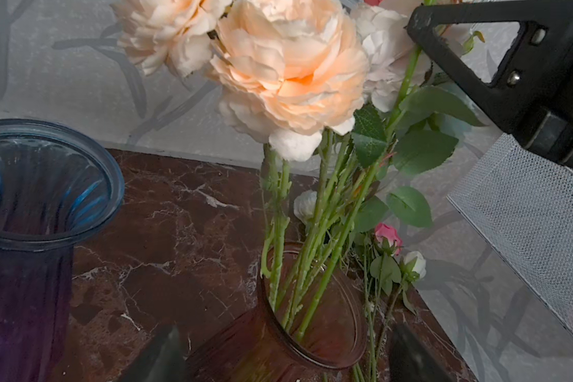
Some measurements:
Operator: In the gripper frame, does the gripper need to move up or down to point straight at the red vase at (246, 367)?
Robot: The gripper should go down.
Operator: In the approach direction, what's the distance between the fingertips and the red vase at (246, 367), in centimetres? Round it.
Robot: 11 centimetres forward.
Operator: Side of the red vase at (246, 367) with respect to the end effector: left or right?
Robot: Should be left.
